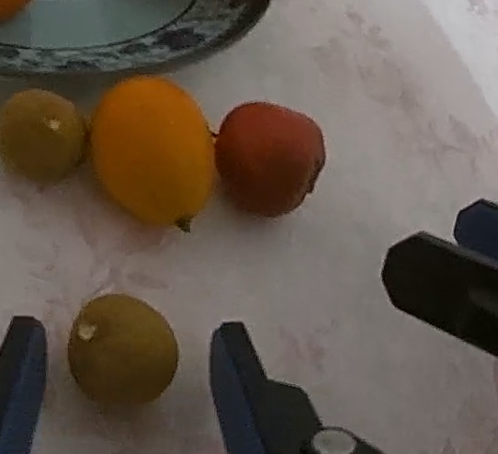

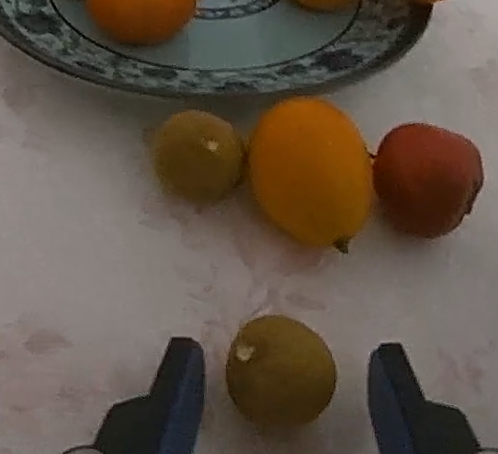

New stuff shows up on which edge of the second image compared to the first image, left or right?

Left.

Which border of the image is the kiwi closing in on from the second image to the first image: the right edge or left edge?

Left edge.

